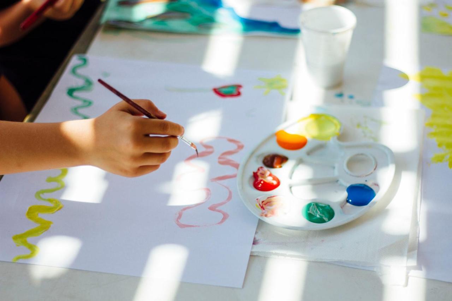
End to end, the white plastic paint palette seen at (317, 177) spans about 0.168m.
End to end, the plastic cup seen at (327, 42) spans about 0.100m.
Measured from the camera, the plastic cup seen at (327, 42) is 0.911m away.
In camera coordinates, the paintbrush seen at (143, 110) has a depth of 0.764m.
